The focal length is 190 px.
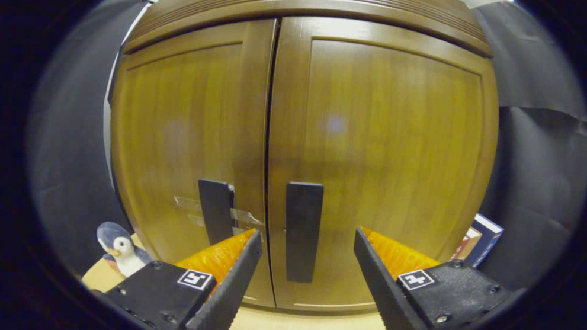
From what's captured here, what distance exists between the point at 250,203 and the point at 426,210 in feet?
0.649

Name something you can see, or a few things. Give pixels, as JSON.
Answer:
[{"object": "shoe cabinet", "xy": [307, 5]}]

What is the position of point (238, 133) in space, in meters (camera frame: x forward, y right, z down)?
(0.176, -0.054, -0.034)

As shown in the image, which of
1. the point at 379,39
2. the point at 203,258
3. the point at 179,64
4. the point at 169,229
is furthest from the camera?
the point at 169,229

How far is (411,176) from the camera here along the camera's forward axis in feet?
0.536

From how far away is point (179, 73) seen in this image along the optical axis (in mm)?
165

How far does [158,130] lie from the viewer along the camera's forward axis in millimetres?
187

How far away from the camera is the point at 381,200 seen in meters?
0.174

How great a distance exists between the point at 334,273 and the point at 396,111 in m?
0.234

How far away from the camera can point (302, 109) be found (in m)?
0.161

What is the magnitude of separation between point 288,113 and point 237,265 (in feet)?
0.465

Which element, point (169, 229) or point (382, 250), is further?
point (169, 229)

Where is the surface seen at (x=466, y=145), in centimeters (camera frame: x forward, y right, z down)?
(14.4, 19.2, -2.3)

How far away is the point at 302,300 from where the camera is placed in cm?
24.0

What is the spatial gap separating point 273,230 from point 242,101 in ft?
0.519

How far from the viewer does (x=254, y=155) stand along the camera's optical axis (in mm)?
180

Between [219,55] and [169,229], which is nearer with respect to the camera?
[219,55]

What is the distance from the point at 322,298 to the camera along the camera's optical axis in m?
0.234
